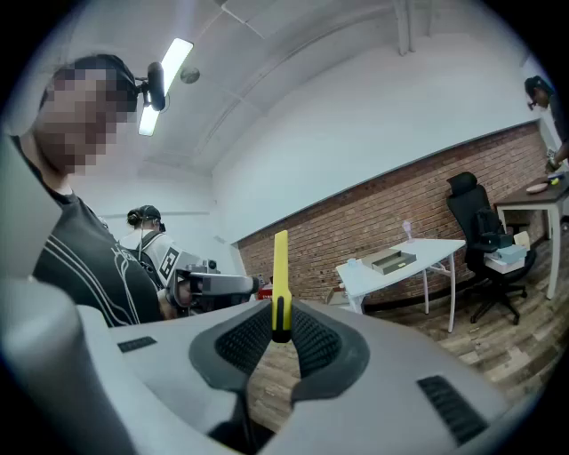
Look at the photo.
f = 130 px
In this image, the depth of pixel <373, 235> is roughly 123 cm.
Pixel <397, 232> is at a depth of 109 cm.
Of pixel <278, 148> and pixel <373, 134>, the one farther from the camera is pixel <278, 148>.
